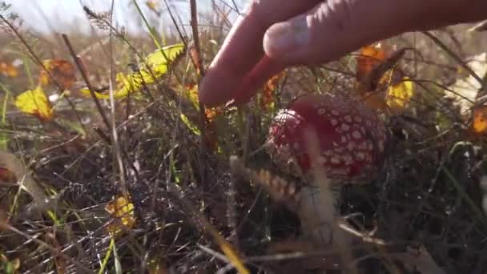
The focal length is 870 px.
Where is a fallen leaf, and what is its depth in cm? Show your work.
Pixel: (143, 72)
Opposite edges: (85, 95), (183, 49)
Size in pixels = √((183 - 85)² + (95 - 49)²) = 108 px
Actual size ≈ 7.3 cm
Distance from the camera = focal length × actual size / size in pixels = 870 × 7.3 / 108 = 58.8 cm
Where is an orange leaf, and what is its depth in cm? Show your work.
Pixel: (121, 214)
Opposite edges: (117, 234), (122, 196)
Size in pixels = √((122 - 117)² + (234 - 196)²) = 38 px
Actual size ≈ 2.4 cm
Distance from the camera = focal length × actual size / size in pixels = 870 × 2.4 / 38 = 54.9 cm
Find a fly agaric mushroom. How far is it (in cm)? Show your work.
Pixel: (334, 155)
Opposite edges: (311, 238), (336, 95)
Size in pixels = √((336 - 311)² + (238 - 95)²) = 145 px
Actual size ≈ 9.0 cm
Distance from the camera = focal length × actual size / size in pixels = 870 × 9.0 / 145 = 54.0 cm
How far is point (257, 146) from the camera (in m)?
0.62
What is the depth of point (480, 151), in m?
0.62
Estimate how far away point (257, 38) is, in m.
0.56
